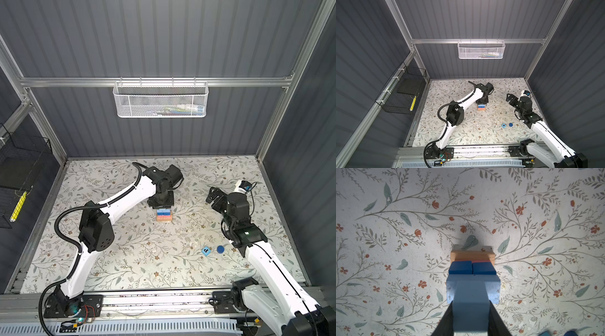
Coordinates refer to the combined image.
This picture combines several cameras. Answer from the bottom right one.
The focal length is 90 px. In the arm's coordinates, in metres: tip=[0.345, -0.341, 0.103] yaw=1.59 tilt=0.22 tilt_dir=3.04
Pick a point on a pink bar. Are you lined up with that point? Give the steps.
Pink bar: at (479, 261)
Going straight down, the gripper lands at: (469, 306)
Offset right in the picture ≈ 0.017 m
Offset up in the picture ≈ 0.022 m
Picture right, in the arm's axes = (cos(yaw), sin(yaw)) = (cos(1.59), sin(1.59)) = (-0.019, 1.000)
Picture up, in the arm's axes = (-sin(yaw), cos(yaw)) = (-1.000, -0.019)
Move = offset right × picture right + offset up × picture up = 0.017 × (-0.019, 1.000) + 0.022 × (-1.000, -0.019) = (-0.022, 0.017) m
Goal = tip + move = (0.345, -0.341) + (-0.022, 0.017) = (0.323, -0.324) m
Distance to move = √((-0.022)² + 0.017²) = 0.028 m
Lined up (within 0.02 m)? 0.028 ≥ 0.02, so no
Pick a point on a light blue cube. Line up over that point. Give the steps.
Light blue cube: at (470, 299)
Going straight down, the gripper lands at: (469, 306)
Offset right in the picture ≈ 0.000 m
Offset up in the picture ≈ 0.019 m
Picture right, in the arm's axes = (cos(yaw), sin(yaw)) = (cos(1.59), sin(1.59)) = (-0.019, 1.000)
Picture up, in the arm's axes = (-sin(yaw), cos(yaw)) = (-1.000, -0.019)
Move = offset right × picture right + offset up × picture up = 0.000 × (-0.019, 1.000) + 0.019 × (-1.000, -0.019) = (-0.019, 0.000) m
Goal = tip + move = (0.345, -0.341) + (-0.019, 0.000) = (0.326, -0.341) m
Distance to move = √((-0.019)² + 0.000²) = 0.019 m
Already lined up (within 0.02 m)? 0.019 < 0.02, so yes
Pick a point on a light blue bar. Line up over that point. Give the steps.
Light blue bar: at (494, 288)
Going straight down, the gripper lands at: (469, 306)
Offset right in the picture ≈ 0.028 m
Offset up in the picture ≈ 0.008 m
Picture right, in the arm's axes = (cos(yaw), sin(yaw)) = (cos(1.59), sin(1.59)) = (-0.019, 1.000)
Picture up, in the arm's axes = (-sin(yaw), cos(yaw)) = (-1.000, -0.019)
Move = offset right × picture right + offset up × picture up = 0.028 × (-0.019, 1.000) + 0.008 × (-1.000, -0.019) = (-0.009, 0.028) m
Goal = tip + move = (0.345, -0.341) + (-0.009, 0.028) = (0.336, -0.313) m
Distance to move = √((-0.009)² + 0.028²) = 0.029 m
Already lined up (within 0.02 m)? 0.029 ≥ 0.02, so no
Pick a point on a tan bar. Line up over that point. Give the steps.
Tan bar: at (472, 255)
Going straight down, the gripper lands at: (469, 306)
Offset right in the picture ≈ 0.006 m
Offset up in the picture ≈ 0.028 m
Picture right, in the arm's axes = (cos(yaw), sin(yaw)) = (cos(1.59), sin(1.59)) = (-0.019, 1.000)
Picture up, in the arm's axes = (-sin(yaw), cos(yaw)) = (-1.000, -0.019)
Move = offset right × picture right + offset up × picture up = 0.006 × (-0.019, 1.000) + 0.028 × (-1.000, -0.019) = (-0.028, 0.005) m
Goal = tip + move = (0.345, -0.341) + (-0.028, 0.005) = (0.317, -0.336) m
Distance to move = √((-0.028)² + 0.005²) = 0.028 m
Already lined up (within 0.02 m)? 0.028 ≥ 0.02, so no
